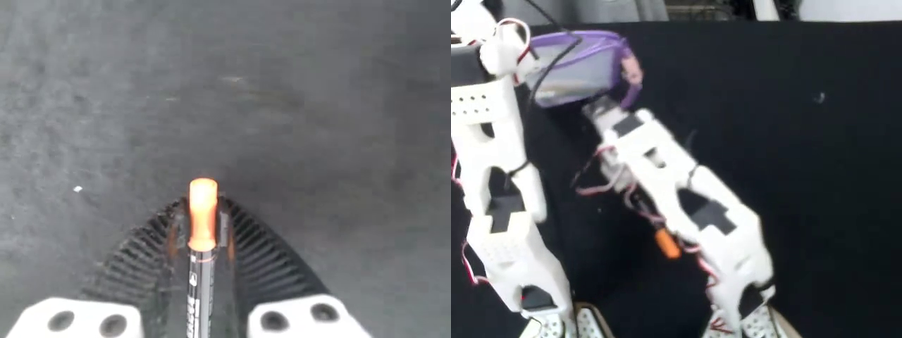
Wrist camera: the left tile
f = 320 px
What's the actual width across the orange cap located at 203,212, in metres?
About 0.010 m.
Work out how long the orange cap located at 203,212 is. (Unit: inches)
About 1.2 in.
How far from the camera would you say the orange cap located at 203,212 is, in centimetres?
About 12.4 cm.
